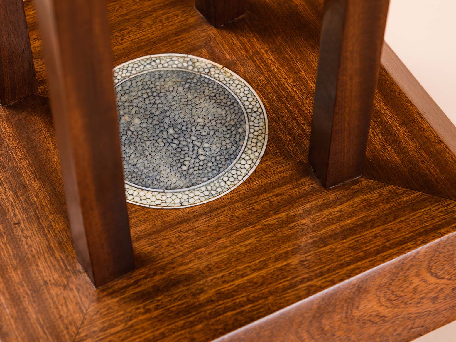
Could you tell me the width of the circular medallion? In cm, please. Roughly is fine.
9 cm.
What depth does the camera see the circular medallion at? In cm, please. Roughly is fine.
72 cm.
